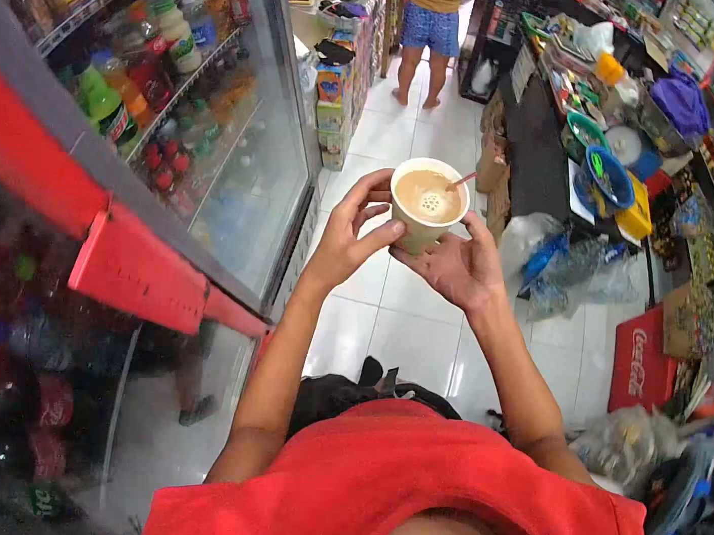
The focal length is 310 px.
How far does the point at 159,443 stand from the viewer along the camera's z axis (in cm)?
103.1

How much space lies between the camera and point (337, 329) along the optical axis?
141.4 cm

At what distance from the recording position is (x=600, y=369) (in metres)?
1.336

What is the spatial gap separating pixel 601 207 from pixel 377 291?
1015mm

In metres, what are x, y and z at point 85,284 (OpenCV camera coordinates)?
(-0.225, 0.017, 0.184)

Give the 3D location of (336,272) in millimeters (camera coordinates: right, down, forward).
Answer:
(-20, 5, 301)

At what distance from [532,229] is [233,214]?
3.145 feet

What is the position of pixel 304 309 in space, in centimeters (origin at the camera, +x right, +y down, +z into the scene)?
(-5.5, 4.4, 31.8)

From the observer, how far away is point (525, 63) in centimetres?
115.0

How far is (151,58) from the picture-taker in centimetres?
35.0

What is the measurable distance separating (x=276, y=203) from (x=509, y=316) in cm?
94.1

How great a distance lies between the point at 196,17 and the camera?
391 millimetres

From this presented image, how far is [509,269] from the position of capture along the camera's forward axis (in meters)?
1.014

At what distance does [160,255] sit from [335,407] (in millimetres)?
328

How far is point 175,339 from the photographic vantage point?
1012 millimetres

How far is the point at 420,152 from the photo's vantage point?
1.805m
